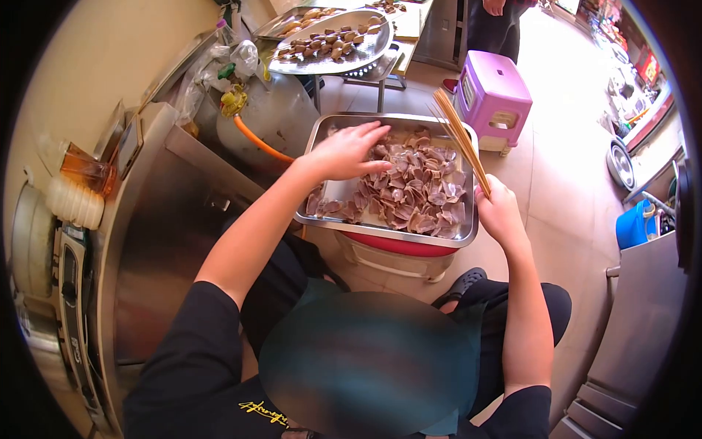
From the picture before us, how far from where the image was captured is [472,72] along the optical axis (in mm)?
614

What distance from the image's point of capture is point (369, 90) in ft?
3.78

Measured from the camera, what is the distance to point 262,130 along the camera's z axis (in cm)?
54.3

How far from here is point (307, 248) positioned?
67.6 cm

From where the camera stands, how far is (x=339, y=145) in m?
0.36

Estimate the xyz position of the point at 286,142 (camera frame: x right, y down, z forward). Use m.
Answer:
(-0.178, -0.212, 0.584)

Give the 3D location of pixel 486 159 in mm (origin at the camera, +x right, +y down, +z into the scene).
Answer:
(624, -274, 880)

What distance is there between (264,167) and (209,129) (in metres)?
0.31

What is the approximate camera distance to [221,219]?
1.857 feet

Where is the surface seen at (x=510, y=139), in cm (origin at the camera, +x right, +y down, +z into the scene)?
(67.3, -33.5, 73.6)

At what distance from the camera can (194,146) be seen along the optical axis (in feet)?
1.22

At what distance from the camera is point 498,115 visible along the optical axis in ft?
2.12

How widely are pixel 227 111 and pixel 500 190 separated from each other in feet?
1.87

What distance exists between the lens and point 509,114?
61.5 centimetres
